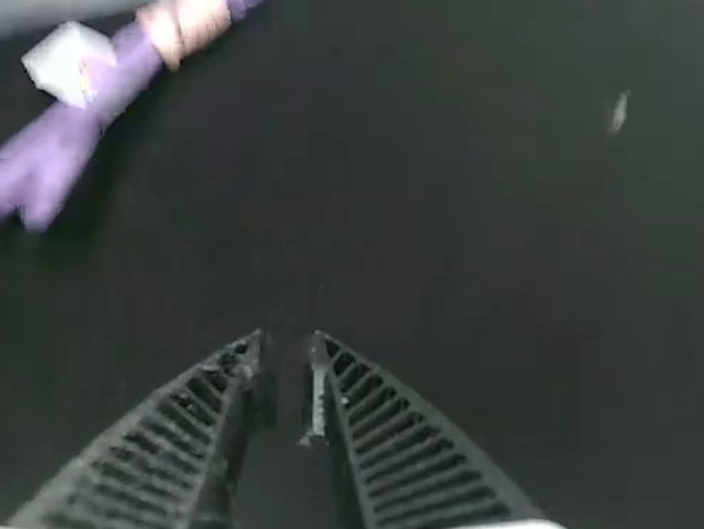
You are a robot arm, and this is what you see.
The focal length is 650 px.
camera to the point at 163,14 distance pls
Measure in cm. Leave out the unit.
26.5
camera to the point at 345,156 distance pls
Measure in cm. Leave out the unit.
27.9
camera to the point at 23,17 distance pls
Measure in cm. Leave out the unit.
24.6
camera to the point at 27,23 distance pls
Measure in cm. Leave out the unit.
24.6
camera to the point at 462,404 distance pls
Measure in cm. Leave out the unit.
25.3
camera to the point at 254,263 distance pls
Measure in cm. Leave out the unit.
24.4
